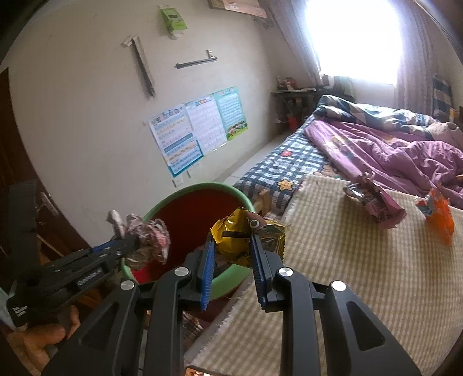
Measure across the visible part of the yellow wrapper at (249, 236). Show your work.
True span ≈ 3.7 cm
Endpoints: (238, 264), (258, 215)
Apparent span = √((258 - 238)² + (264 - 215)²) = 53 px
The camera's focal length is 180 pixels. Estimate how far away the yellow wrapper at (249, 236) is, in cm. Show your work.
Depth = focal length · true span / apparent span = 180 · 3.7 / 53 = 12.6 cm
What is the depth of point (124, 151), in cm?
115.5
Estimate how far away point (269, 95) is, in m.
2.35
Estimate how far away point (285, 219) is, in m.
0.30
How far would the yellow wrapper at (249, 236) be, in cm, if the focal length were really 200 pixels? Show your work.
Depth = focal length · true span / apparent span = 200 · 3.7 / 53 = 14.0 cm
